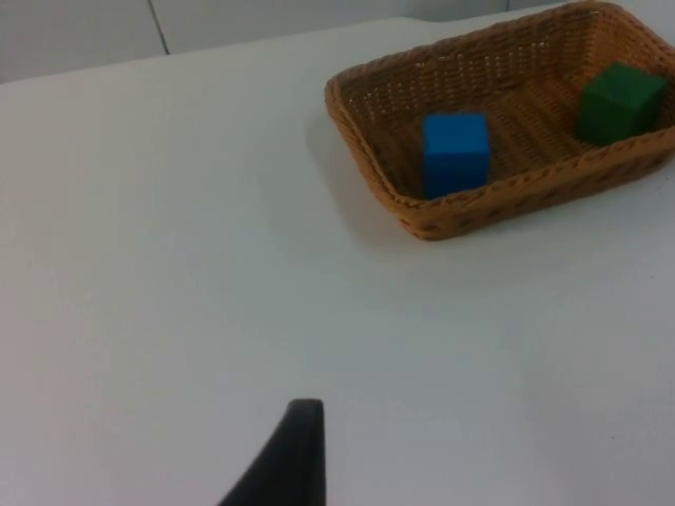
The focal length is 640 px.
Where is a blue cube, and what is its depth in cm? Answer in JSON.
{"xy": [457, 153], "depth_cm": 49.7}
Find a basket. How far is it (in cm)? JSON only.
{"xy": [497, 206], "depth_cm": 49.3}
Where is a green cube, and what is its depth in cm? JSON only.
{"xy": [620, 99], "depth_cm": 51.8}
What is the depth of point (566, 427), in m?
0.414
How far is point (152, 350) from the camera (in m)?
0.477
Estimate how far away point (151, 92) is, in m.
0.688
